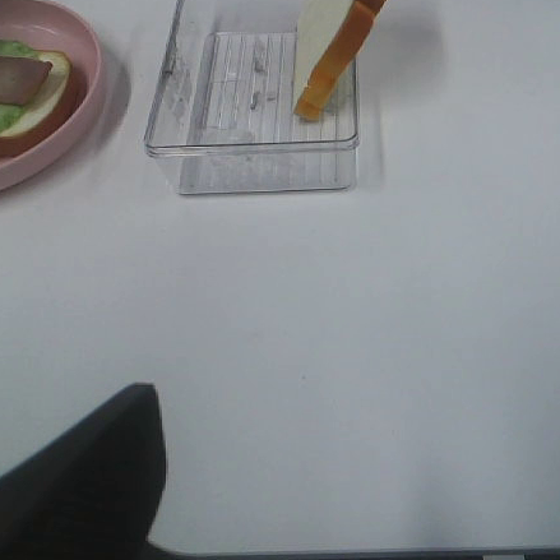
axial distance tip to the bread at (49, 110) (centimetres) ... 35.6
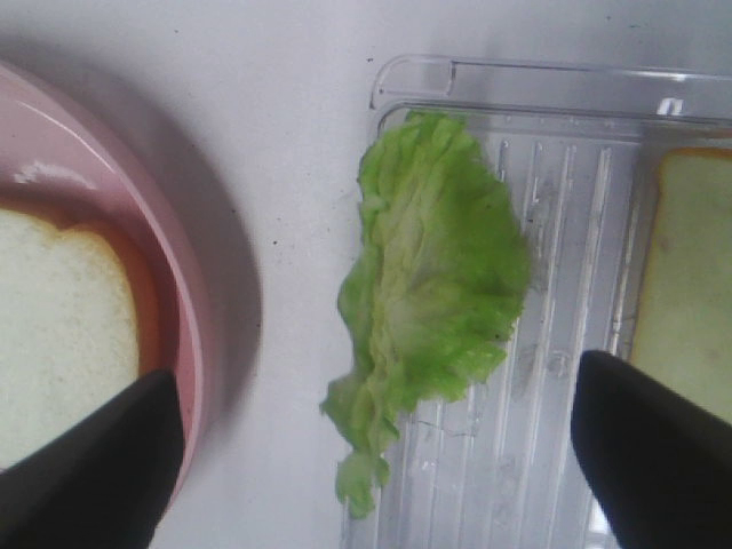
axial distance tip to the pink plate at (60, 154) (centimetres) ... 10.8
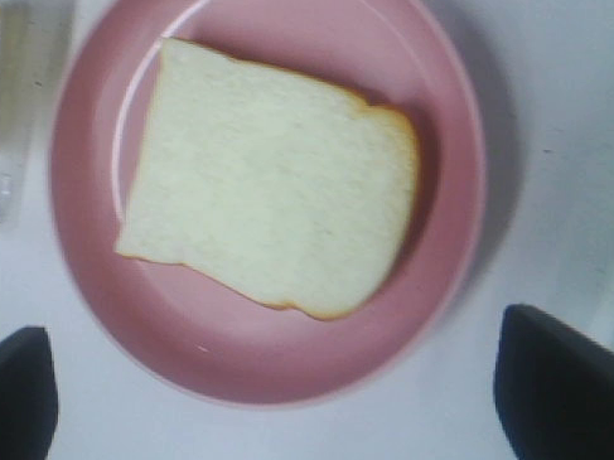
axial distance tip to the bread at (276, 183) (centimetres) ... 15.0
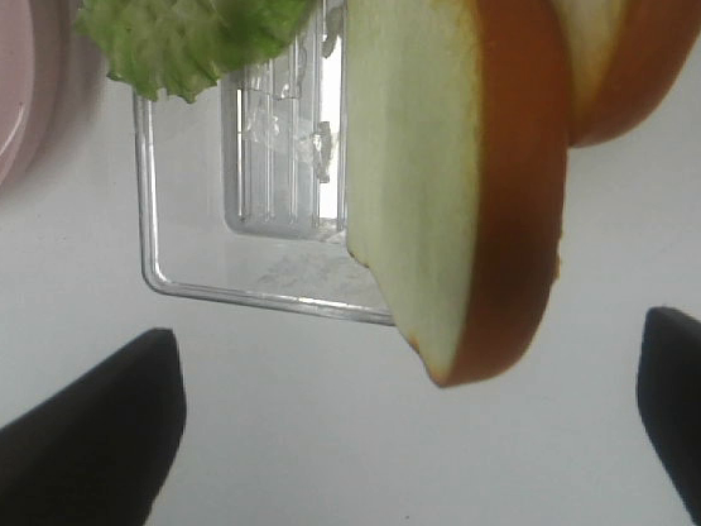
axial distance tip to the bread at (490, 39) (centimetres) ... 2.4
